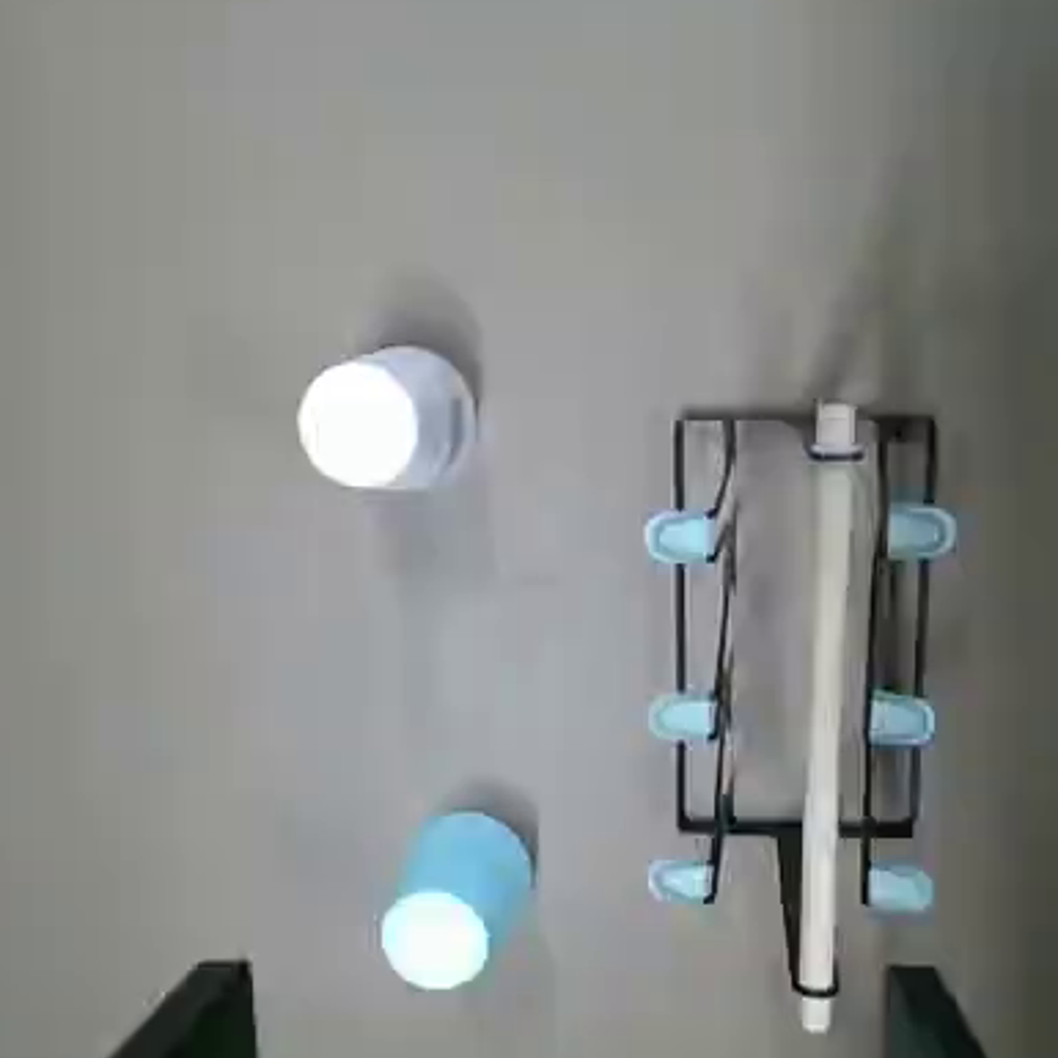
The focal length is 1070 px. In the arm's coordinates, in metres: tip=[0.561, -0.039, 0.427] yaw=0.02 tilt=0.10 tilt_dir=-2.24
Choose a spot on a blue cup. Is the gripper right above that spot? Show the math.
Blue cup: at (471, 878)
Spot straight below the gripper: (677, 569)
Error right in the image ≈ -0.106 m
Error up in the image ≈ -0.156 m
Image right, in the arm's axes = (cos(yaw), sin(yaw)) = (cos(0.02), sin(0.02)) = (1.000, 0.020)
Image up, in the arm's axes = (-sin(yaw), cos(yaw)) = (-0.020, 1.000)
Move = error right * image right + error up * image up = -0.106 * (1.000, 0.020) + (-0.156) * (-0.020, 1.000) = (-0.103, -0.158) m
New position = tip + move = (0.561, -0.039) + (-0.103, -0.158) = (0.458, -0.197) m
Length of the move = sqrt((-0.103)^2 + (-0.158)^2) = 0.189 m
Lined up (within 0.02 m)? 0.189 >= 0.02, so no
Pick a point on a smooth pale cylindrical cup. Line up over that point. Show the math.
Smooth pale cylindrical cup: at (386, 419)
Spot straight below the gripper: (677, 569)
Error right in the image ≈ -0.129 m
Error up in the image ≈ 0.081 m
Image right, in the arm's axes = (cos(yaw), sin(yaw)) = (cos(0.02), sin(0.02)) = (1.000, 0.020)
Image up, in the arm's axes = (-sin(yaw), cos(yaw)) = (-0.020, 1.000)
Move = error right * image right + error up * image up = -0.129 * (1.000, 0.020) + 0.081 * (-0.020, 1.000) = (-0.131, 0.078) m
New position = tip + move = (0.561, -0.039) + (-0.131, 0.078) = (0.430, 0.039) m
Length of the move = sqrt((-0.131)^2 + 0.078^2) = 0.152 m
Lined up before moving (within 0.02 m)? 0.152 >= 0.02, so no
